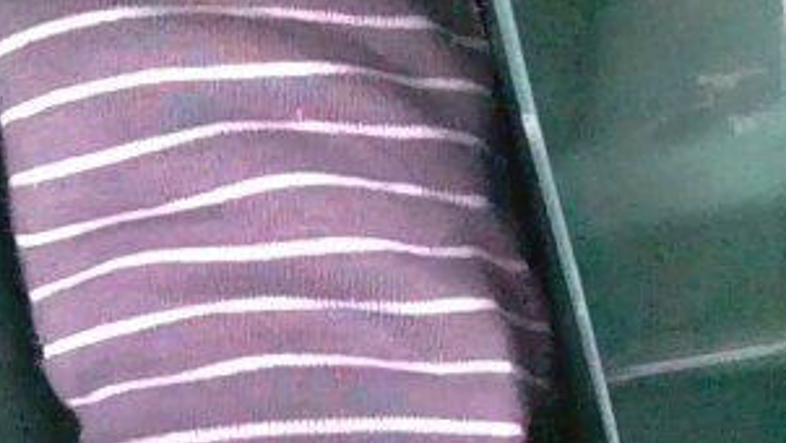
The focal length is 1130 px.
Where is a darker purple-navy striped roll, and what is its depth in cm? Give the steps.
Position in the image: (287, 274)
Edge pixels: (78, 431), (546, 331)
Size in pixels = √((546 - 78)² + (431 - 331)²) = 479 px
True size ≈ 5.3 cm
Distance from the camera = focal length × true size / size in pixels = 1130 × 5.3 / 479 = 12.5 cm
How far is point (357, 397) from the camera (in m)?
0.119
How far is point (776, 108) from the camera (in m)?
0.166
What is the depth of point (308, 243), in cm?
11.9
